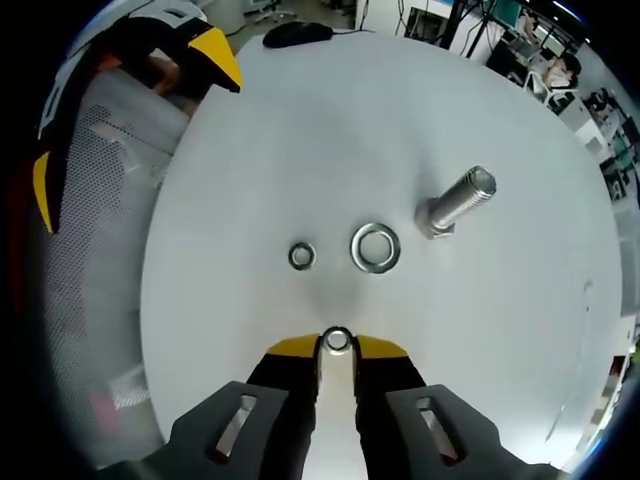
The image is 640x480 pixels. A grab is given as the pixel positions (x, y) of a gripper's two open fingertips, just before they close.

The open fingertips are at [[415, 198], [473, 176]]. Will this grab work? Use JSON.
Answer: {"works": true}

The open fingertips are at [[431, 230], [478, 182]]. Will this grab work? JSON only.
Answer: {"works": true}

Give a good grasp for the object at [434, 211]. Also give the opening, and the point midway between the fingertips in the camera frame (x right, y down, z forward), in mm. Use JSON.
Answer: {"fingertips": [[435, 171], [473, 238]], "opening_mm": 48, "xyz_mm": [78, -24, 111]}

